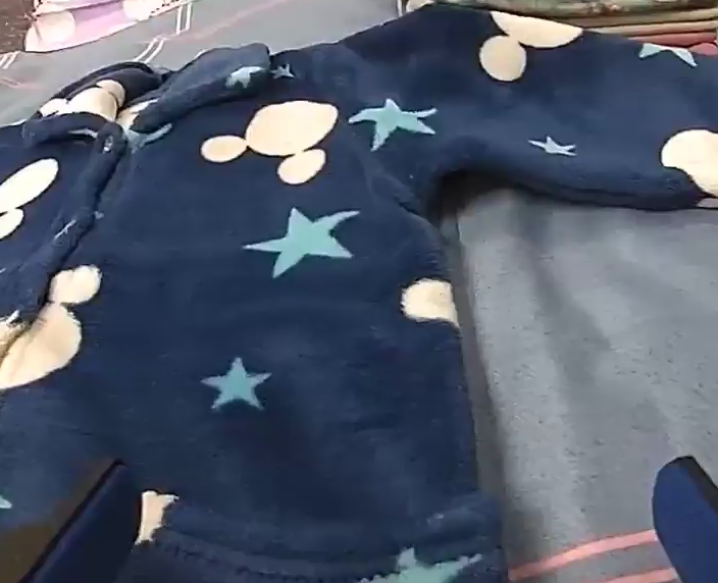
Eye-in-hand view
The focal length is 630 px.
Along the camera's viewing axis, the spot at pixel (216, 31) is 670 mm out.
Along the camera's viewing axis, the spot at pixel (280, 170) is 341 mm out.
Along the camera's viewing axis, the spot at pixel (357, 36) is 403 mm out.
